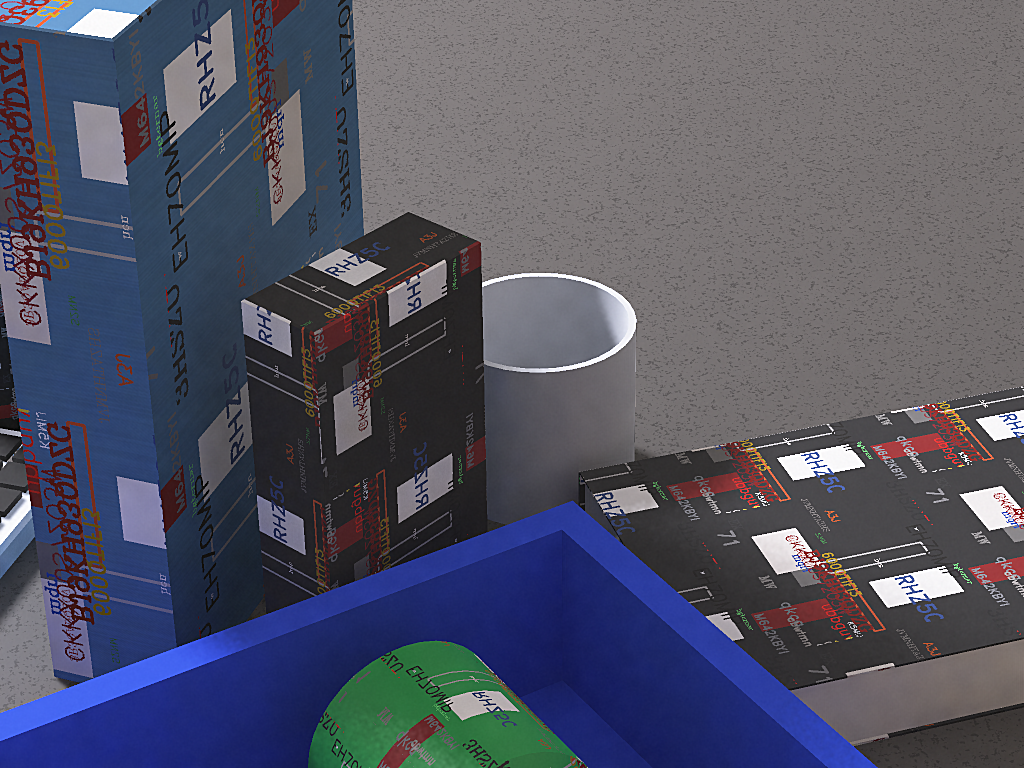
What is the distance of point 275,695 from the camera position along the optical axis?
92.4cm

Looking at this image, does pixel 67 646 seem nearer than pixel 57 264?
No

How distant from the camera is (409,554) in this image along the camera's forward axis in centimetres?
98.0

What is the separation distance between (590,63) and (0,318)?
478 millimetres

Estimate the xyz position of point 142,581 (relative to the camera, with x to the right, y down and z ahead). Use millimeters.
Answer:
(-139, 74, 969)

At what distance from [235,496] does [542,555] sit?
0.424 ft

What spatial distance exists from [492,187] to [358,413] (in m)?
0.450

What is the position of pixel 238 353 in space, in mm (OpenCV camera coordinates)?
(-105, -12, 987)

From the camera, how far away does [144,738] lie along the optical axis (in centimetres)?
90.0

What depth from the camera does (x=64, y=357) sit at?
0.925m

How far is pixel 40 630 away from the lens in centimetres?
103.9

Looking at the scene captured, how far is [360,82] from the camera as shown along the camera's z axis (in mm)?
1470

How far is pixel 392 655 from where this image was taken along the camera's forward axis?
0.895 meters

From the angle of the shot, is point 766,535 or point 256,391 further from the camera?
point 766,535

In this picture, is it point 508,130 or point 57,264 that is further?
point 508,130

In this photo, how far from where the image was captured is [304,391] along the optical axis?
90.9cm

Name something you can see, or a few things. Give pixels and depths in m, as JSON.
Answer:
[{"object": "box", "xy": [367, 408], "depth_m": 0.929}]

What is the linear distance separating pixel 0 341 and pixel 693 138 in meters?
0.440
